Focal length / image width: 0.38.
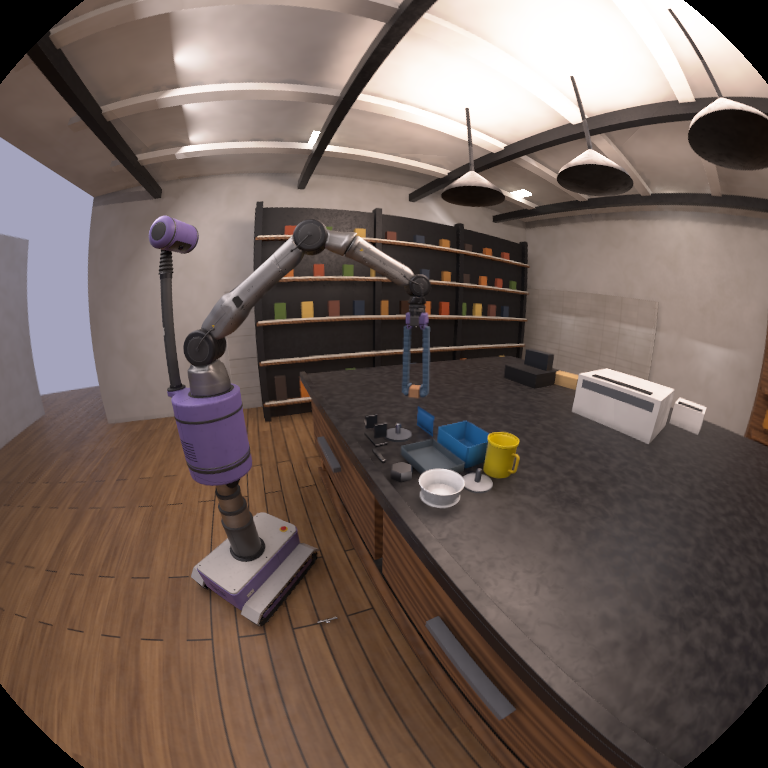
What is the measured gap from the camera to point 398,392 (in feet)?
5.658

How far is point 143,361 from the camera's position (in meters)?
2.989

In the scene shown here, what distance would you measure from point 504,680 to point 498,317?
4.671 metres

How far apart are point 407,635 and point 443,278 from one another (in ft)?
13.004

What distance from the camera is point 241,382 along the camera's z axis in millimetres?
3645

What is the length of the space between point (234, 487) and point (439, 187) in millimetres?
3986

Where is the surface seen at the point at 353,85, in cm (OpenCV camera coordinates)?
(-20.7, -202.2, 124.4)

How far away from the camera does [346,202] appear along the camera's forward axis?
11.707 ft

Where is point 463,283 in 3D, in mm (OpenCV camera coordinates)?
(1148, -1452, 3970)

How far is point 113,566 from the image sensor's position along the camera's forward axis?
1.025m

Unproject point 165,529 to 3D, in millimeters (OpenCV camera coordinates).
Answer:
(-1536, 1023, 1483)

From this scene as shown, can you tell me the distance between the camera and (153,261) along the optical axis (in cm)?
272.0

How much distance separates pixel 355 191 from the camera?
3565mm

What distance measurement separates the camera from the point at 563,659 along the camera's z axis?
0.917 ft

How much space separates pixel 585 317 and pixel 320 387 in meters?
4.674

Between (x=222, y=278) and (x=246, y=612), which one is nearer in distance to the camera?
(x=246, y=612)

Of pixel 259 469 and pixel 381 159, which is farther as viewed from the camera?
pixel 381 159

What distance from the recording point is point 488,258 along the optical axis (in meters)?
4.047

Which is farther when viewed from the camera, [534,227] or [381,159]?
[534,227]

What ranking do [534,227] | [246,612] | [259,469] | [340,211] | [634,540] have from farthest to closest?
[534,227] → [340,211] → [259,469] → [246,612] → [634,540]

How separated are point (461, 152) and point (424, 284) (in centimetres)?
287.6

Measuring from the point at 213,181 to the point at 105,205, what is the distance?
1646 mm

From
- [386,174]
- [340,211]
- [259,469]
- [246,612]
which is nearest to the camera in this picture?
[246,612]
